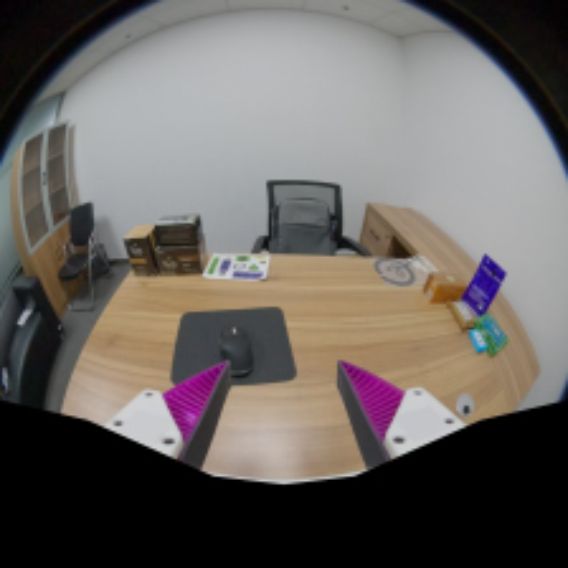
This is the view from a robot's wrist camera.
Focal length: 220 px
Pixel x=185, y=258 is 6.0 centimetres above the tabletop.
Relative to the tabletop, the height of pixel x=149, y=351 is 0.0 centimetres.
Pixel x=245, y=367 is 1.8 centimetres above the tabletop.
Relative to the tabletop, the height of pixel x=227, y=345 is 3.6 centimetres.
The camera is 39.8 centimetres above the tabletop.
